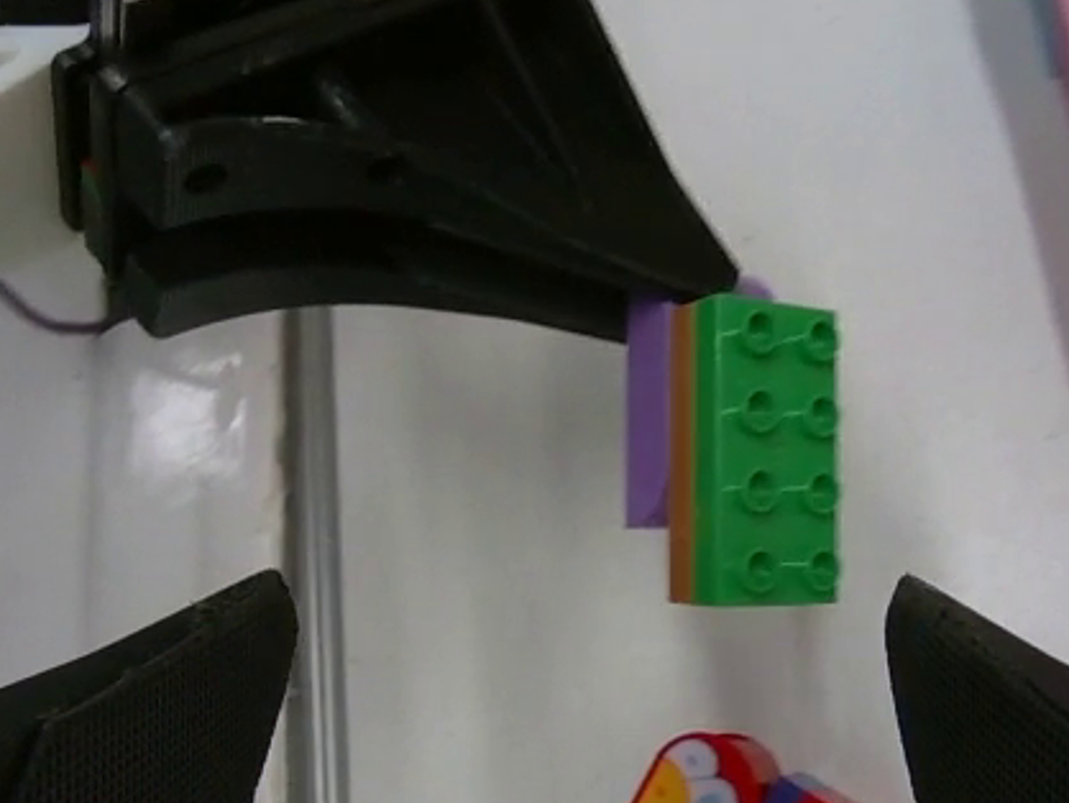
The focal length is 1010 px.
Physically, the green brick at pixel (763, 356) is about six centimetres in length.
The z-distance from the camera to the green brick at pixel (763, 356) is twenty-one centimetres.
